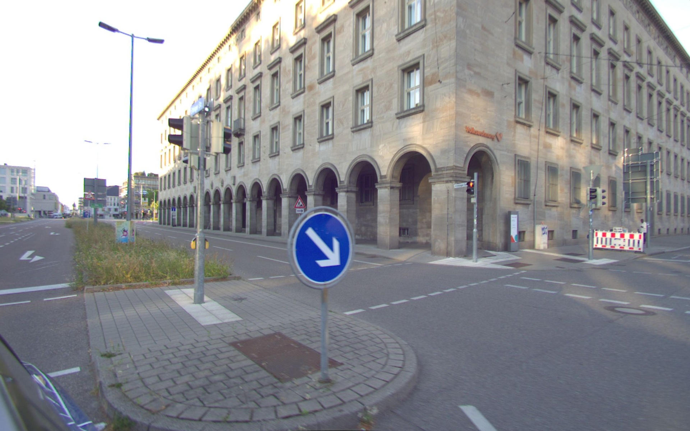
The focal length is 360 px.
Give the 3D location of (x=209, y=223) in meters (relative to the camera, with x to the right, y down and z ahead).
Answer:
(-16.34, 1.16, 44.94)

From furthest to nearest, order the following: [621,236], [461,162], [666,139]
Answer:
[666,139] > [621,236] > [461,162]

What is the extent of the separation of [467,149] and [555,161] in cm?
865

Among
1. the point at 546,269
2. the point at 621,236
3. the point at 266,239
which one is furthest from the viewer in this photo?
the point at 266,239

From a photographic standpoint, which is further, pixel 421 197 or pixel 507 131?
pixel 421 197

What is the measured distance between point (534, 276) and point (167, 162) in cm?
6359

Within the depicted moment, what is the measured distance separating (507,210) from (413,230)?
552 cm

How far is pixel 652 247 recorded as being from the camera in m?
21.8

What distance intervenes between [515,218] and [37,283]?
17.9 metres

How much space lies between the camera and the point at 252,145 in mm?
32382

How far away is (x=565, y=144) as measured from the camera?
855 inches

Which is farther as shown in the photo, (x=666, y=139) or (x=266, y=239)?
(x=666, y=139)

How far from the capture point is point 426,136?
53.8ft

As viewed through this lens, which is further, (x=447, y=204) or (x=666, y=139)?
(x=666, y=139)

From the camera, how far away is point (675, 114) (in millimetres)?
38176

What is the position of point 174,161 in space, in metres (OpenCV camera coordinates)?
(-26.43, -8.17, 57.55)

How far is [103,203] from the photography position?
125ft

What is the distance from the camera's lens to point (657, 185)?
22696 millimetres

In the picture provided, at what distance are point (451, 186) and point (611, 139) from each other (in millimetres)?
20308

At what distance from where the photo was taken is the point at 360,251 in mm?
17833

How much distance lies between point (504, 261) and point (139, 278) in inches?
498

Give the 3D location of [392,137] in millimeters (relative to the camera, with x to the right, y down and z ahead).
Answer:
(2686, -3775, 18158)

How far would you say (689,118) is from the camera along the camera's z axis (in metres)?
42.2
